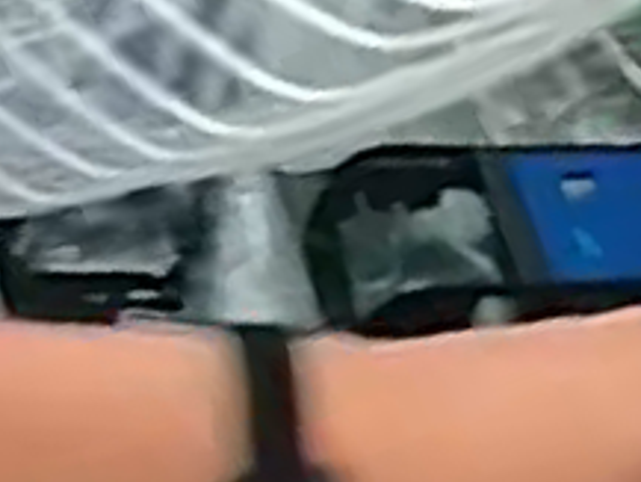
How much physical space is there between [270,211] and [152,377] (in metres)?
0.319

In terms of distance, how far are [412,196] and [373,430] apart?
0.292m

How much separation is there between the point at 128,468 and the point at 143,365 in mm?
26

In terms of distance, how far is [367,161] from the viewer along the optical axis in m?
0.760

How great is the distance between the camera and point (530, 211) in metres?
0.770

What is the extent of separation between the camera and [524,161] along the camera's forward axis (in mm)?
768

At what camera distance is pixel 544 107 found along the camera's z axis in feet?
2.712

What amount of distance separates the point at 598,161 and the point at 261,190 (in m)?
0.137

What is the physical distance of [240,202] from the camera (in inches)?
31.21

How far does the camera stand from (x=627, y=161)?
77.5 centimetres

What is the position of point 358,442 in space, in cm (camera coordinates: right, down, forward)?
(1.0, 4.9, 48.7)

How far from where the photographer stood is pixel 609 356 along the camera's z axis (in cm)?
53.9

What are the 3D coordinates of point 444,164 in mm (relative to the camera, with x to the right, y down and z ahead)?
(49, -30, 768)

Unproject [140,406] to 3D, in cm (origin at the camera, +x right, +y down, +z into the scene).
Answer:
(-4.4, 4.0, 48.1)

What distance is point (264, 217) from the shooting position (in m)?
0.799

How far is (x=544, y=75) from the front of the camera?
829 millimetres
